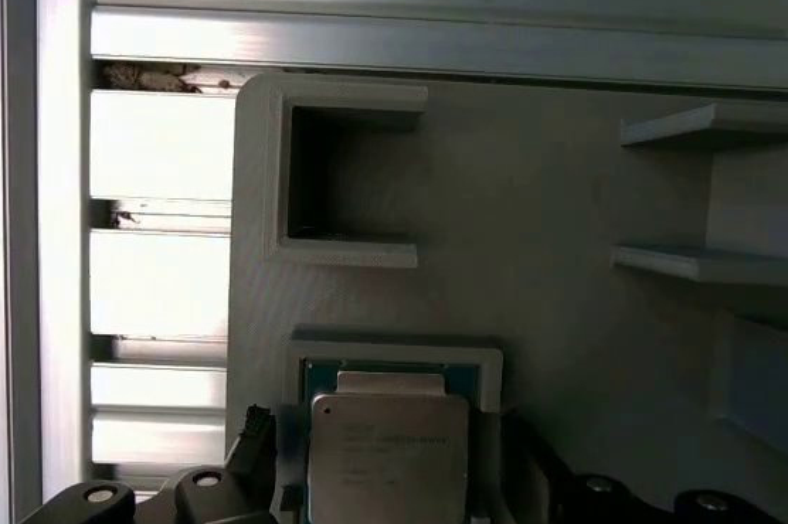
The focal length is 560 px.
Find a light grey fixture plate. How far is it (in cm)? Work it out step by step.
Location: (516, 186)
Endpoints: (231, 281), (713, 312)
Apparent size = √((713 − 231)² + (312 − 281)²) = 483 px
Physical size ≈ 13.9 cm
Distance from the camera = focal length × physical size ÷ apparent size = 560 × 13.9 ÷ 483 = 16.1 cm
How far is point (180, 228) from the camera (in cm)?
16.5
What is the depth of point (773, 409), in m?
0.143
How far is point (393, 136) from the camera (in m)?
0.156
